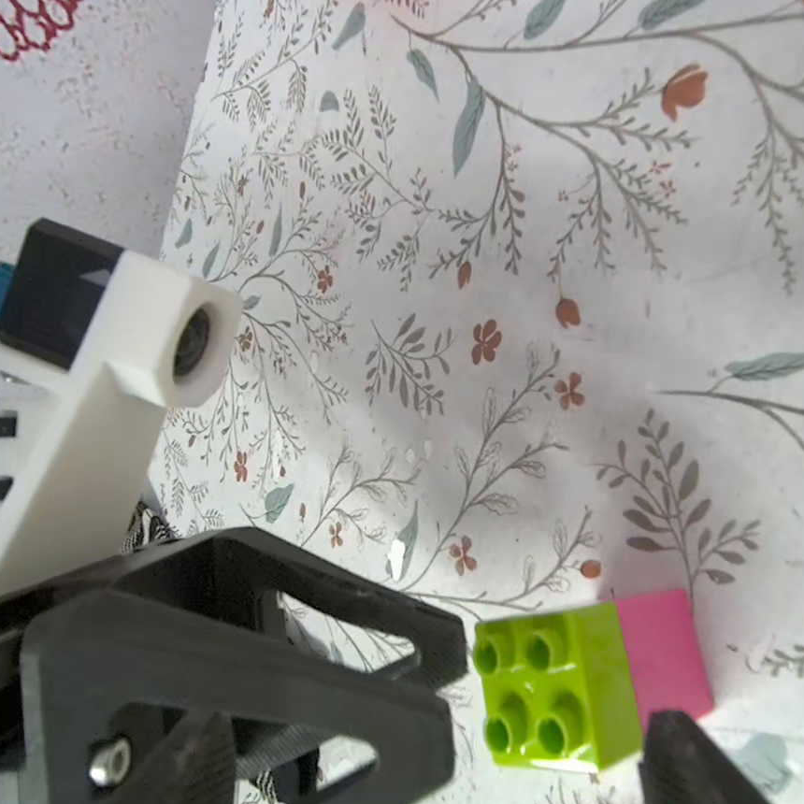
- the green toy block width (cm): 3.5
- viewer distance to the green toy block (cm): 14.5
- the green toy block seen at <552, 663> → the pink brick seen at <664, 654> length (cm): 3.9
